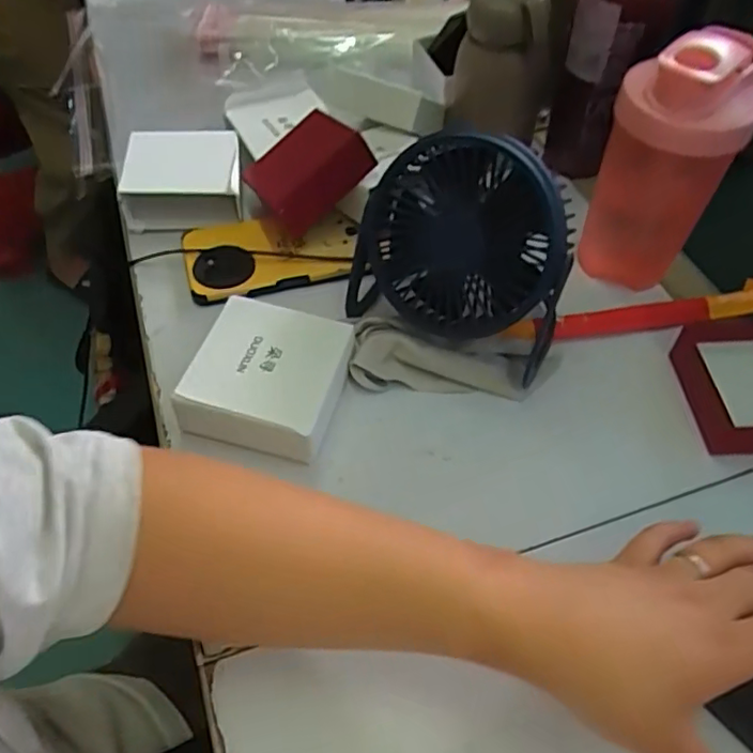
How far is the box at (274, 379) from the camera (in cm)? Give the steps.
Endpoints: (191, 360), (338, 399)
Actual size ≈ 10.0 cm
Apparent size = √((338 − 191)² + (399 − 360)²) = 152 px
Focal length ≈ 630 px
Distance = focal length × actual size / apparent size = 630 × 10.0 / 152 = 41.4 cm
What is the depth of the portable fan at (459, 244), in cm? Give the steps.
Endpoints: (514, 140), (434, 336)
Actual size ≈ 14.1 cm
Apparent size = √((514 − 434)² + (336 − 140)²) = 212 px
Distance = focal length × actual size / apparent size = 630 × 14.1 / 212 = 41.9 cm
